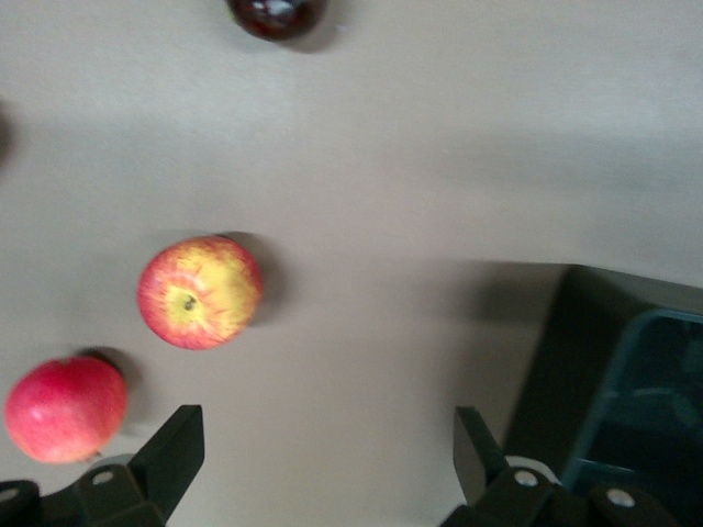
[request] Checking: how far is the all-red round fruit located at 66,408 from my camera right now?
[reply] 11.8 inches
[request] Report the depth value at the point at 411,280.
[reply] 12.2 inches
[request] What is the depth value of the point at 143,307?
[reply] 10.5 inches
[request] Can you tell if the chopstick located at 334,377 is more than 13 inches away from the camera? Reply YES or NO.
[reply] no chopstick visible
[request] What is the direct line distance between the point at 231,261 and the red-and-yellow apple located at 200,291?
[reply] 1.1 inches
